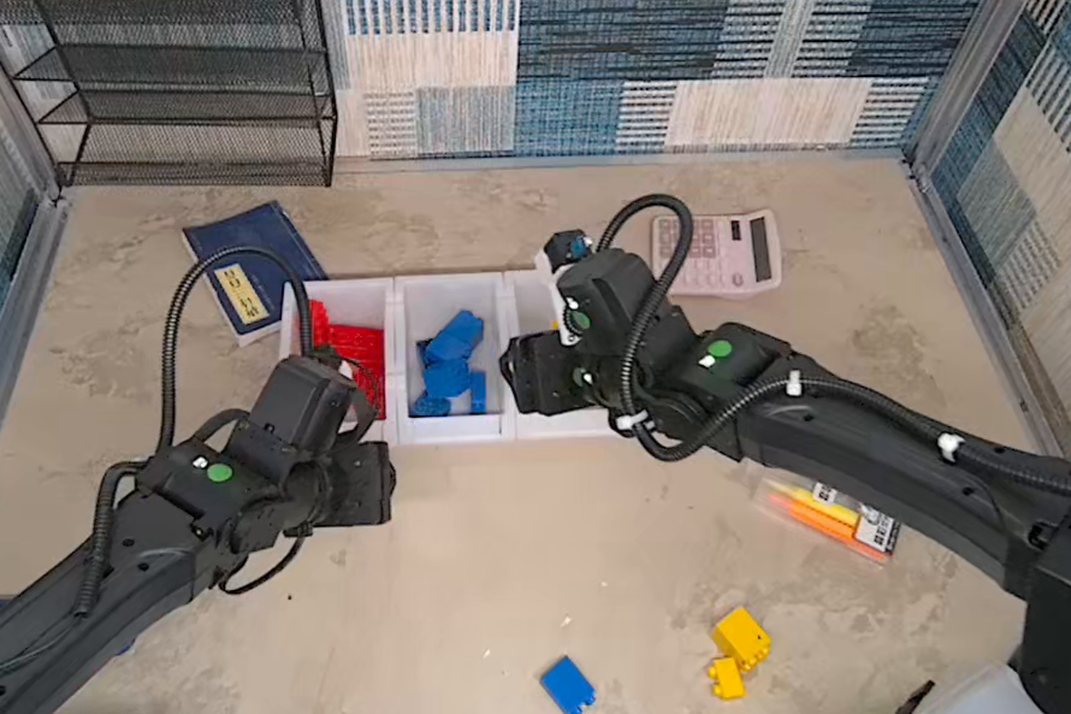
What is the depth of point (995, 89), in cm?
111.3
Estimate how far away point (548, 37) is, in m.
1.128
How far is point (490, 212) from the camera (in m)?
1.176
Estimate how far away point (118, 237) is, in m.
1.162
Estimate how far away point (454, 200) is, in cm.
119.8
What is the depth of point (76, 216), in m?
1.195
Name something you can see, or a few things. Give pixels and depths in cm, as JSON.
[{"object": "yellow lego large brick", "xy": [747, 642], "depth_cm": 81.5}, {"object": "black wire shelf rack", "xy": [147, 46], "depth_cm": 111.4}]
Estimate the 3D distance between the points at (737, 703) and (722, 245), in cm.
51.2
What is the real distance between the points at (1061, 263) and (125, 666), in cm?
104.8
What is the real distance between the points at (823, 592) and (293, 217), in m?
0.735
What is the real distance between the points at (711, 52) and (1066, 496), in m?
0.785
